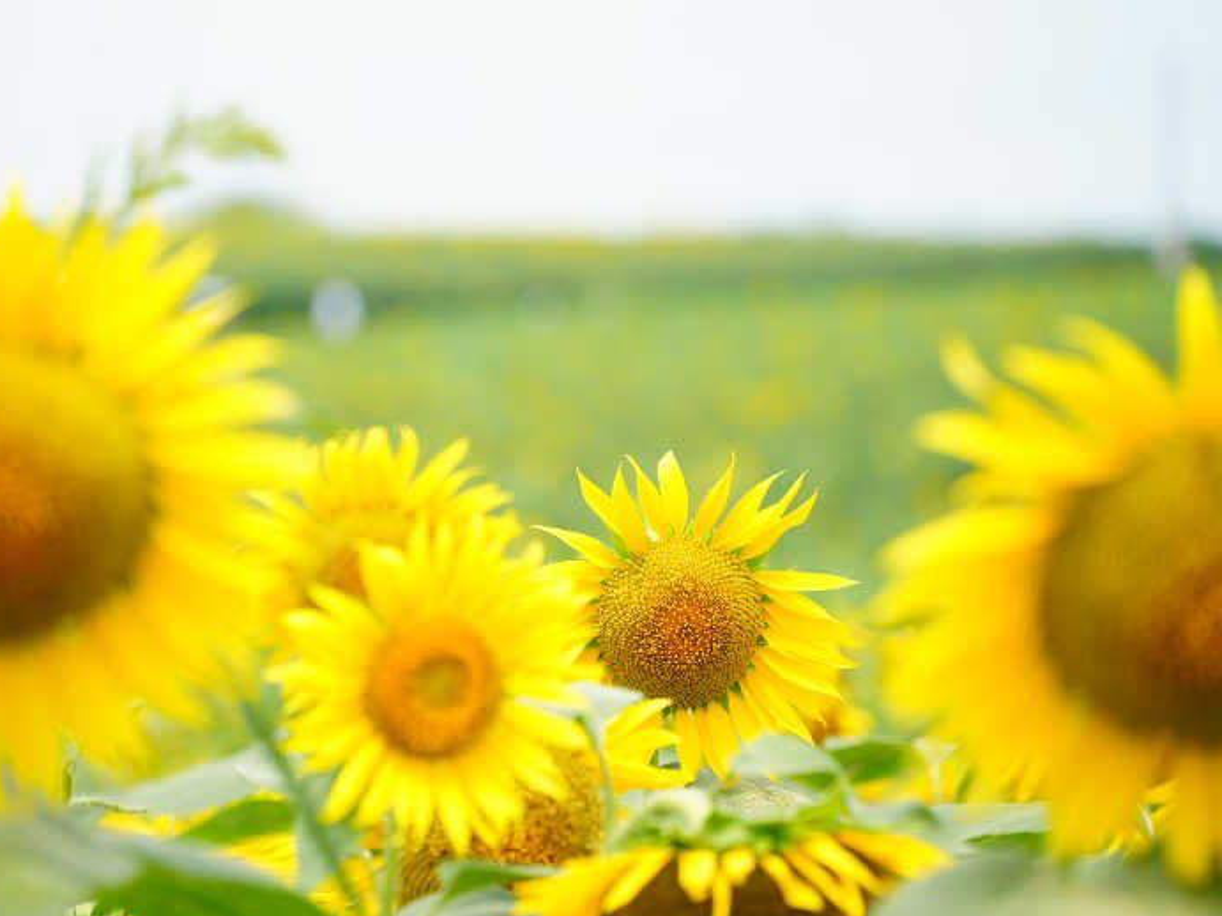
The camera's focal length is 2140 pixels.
Input: What would a ruler say the sunflower center disc near (527, 832) is, lengthwise?
Output: 123 mm
Input: What's the sunflower near (435, 681)'s width?
Output: 168 mm
Input: depth from camera for the sunflower center disc near (527, 832)
Output: 1195 mm
Input: whats closer to the camera the sunflower stem near (303, 805) or the green sunflower leaf near (188, 787)
Output: the sunflower stem
